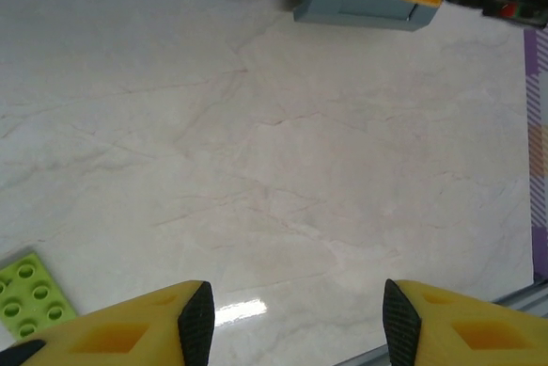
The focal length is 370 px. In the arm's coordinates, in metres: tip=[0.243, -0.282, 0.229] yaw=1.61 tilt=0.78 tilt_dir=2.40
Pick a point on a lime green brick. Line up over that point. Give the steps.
Lime green brick: at (33, 294)
Going straight down, the gripper lands at: (132, 227)
Gap right in the picture: about -0.058 m
Gap up in the picture: about -0.037 m
Picture right, in the arm's axes = (cos(yaw), sin(yaw)) = (cos(1.61), sin(1.61)) = (-0.039, 0.999)
Picture up, in the arm's axes = (-sin(yaw), cos(yaw)) = (-0.999, -0.039)
Move = gap right * picture right + gap up * picture up = -0.058 * (-0.039, 0.999) + (-0.037) * (-0.999, -0.039) = (0.039, -0.056) m
Target = tip + move = (0.243, -0.282) + (0.039, -0.056) = (0.282, -0.338) m
Distance to move = sqrt(0.039^2 + (-0.056)^2) = 0.068 m
Already lined up (within 0.02 m)? 0.068 >= 0.02, so no
